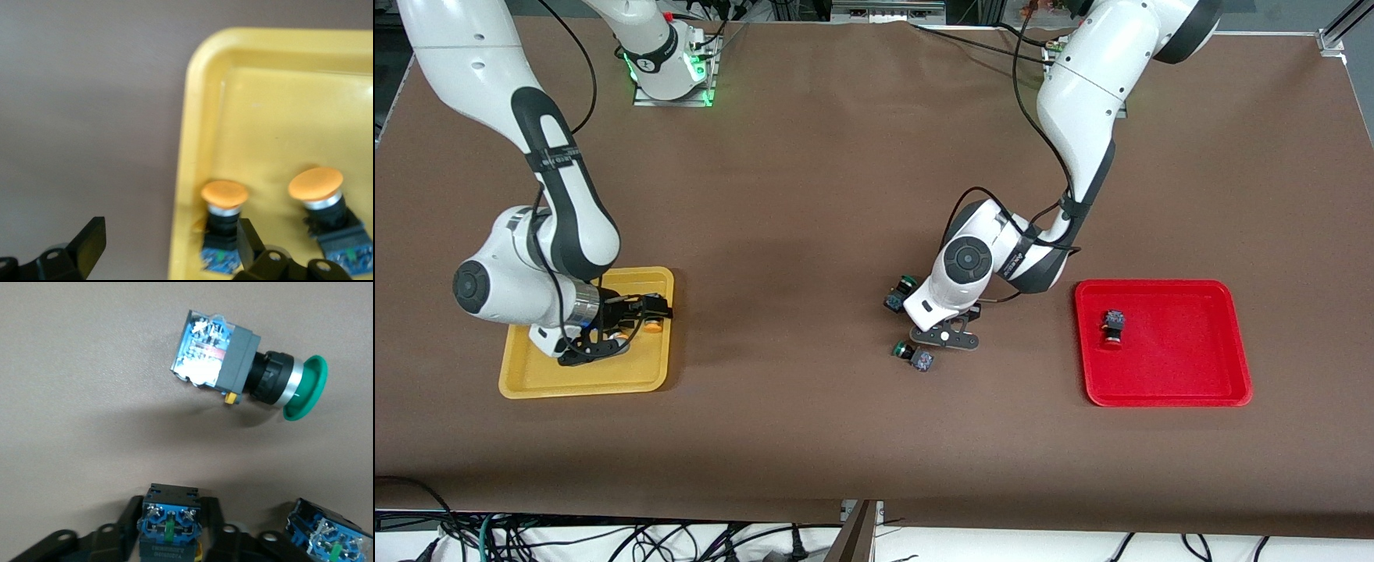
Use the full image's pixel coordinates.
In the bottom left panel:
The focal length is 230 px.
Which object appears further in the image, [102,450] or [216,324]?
[102,450]

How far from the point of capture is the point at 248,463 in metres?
0.154

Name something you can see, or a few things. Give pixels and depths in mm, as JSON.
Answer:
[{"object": "blocky dark switch", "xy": [168, 526], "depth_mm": 129}]

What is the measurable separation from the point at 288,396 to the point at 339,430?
0.219ft

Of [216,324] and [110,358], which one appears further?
[110,358]

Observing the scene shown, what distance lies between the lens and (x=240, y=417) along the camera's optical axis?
0.151 meters

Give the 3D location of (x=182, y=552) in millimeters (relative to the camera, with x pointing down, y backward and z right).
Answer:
(75, -131, -4)

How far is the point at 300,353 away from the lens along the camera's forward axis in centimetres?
14.7

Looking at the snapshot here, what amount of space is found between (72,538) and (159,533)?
0.047 metres

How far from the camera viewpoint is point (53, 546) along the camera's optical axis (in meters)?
0.100

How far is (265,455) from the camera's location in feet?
0.506

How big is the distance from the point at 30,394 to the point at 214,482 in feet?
0.440

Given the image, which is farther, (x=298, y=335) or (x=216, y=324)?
(x=298, y=335)

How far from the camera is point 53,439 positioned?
0.149 m

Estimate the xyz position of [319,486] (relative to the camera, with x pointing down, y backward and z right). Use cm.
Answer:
(4.4, -15.9, 9.3)

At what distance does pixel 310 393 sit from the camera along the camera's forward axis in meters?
0.112

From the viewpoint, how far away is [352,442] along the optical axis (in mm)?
156

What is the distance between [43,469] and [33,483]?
13 millimetres
